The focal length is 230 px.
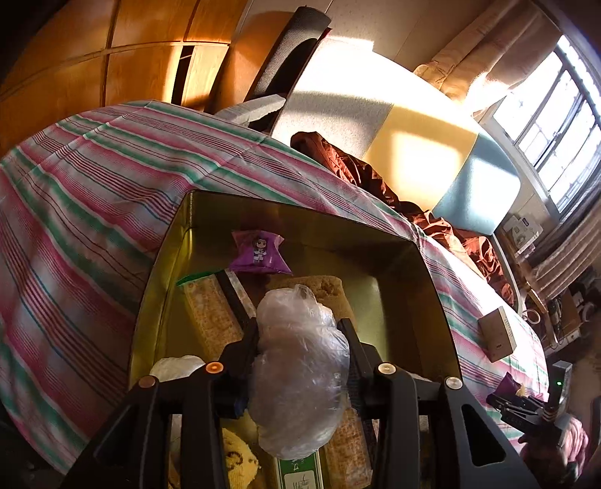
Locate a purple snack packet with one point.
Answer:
(259, 252)

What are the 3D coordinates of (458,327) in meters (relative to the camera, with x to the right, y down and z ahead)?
(0.256, 0.103, 0.296)

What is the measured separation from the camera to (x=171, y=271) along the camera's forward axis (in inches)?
7.30

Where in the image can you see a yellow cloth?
(237, 459)

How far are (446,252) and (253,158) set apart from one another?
1.400ft

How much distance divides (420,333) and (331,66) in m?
0.929

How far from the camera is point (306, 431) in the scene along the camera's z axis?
7.9 cm

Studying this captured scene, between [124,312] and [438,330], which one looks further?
[438,330]

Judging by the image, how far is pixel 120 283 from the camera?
165 mm

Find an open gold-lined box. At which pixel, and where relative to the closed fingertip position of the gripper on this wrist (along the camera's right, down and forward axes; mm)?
(429, 287), offset (153, -6, 109)

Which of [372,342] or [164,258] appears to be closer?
[164,258]

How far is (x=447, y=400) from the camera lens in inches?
2.13

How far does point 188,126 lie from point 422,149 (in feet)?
2.697

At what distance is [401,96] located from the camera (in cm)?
64.4

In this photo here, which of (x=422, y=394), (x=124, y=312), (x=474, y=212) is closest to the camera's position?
(x=422, y=394)

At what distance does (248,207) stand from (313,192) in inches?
5.89

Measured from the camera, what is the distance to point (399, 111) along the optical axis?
67.9 cm

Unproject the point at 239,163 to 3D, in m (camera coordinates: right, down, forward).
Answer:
(-0.095, -0.156, 0.330)

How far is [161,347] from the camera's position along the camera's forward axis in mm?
151

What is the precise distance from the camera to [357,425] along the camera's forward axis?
0.141 metres

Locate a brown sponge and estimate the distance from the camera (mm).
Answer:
(319, 286), 198 mm
